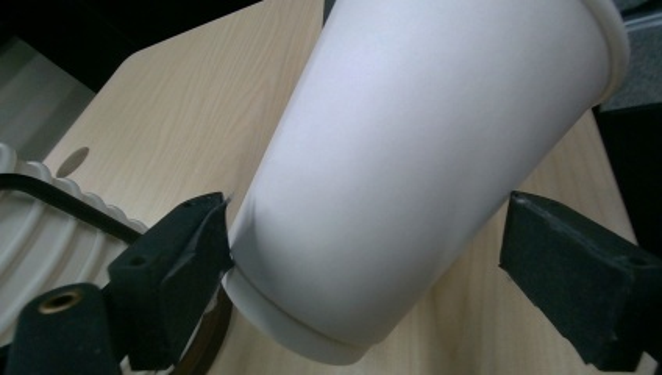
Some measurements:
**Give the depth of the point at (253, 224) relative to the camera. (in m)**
0.089 meters.

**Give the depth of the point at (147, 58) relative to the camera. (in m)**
0.525 meters.

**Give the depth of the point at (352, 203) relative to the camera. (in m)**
0.078 meters.

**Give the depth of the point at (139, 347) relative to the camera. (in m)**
0.063 meters.

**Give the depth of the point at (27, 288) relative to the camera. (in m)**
0.120 meters.

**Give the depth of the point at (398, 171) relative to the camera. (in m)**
0.076 meters.

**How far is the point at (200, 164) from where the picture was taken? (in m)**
0.296 meters.

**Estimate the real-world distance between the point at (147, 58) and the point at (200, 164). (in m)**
0.339 meters.

